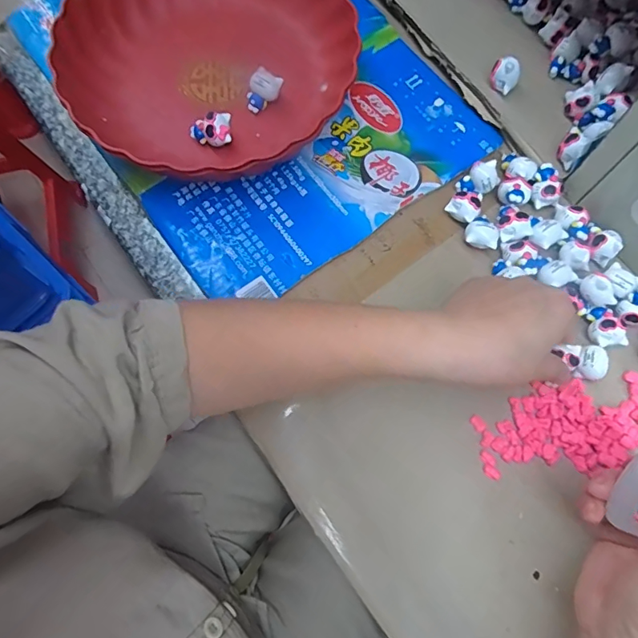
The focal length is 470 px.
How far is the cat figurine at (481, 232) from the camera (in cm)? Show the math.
Edge pixels: (463, 232), (499, 232)
Physical size ≈ 2.9 cm
Size in the image = 499 − 463 = 36 px
Distance = focal length × physical size ÷ size in the image = 470 × 2.9 ÷ 36 = 37.9 cm
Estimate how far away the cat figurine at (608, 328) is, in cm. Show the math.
Edge pixels: (587, 330), (626, 330)
Physical size ≈ 3.0 cm
Size in the image = 626 − 587 = 39 px
Distance = focal length × physical size ÷ size in the image = 470 × 3.0 ÷ 39 = 36.2 cm
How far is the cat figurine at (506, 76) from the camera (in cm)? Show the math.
Edge pixels: (504, 56), (504, 96)
Physical size ≈ 3.4 cm
Size in the image = 96 − 56 = 40 px
Distance = focal length × physical size ÷ size in the image = 470 × 3.4 ÷ 40 = 40.0 cm
